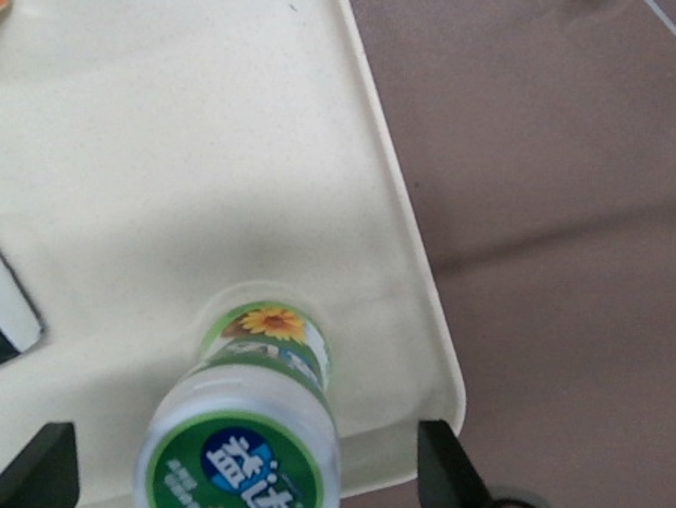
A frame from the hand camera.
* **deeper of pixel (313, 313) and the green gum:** Pixel (313, 313)
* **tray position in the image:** (191, 137)
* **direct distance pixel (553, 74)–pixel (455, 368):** 0.113 m
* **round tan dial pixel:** No round tan dial in view
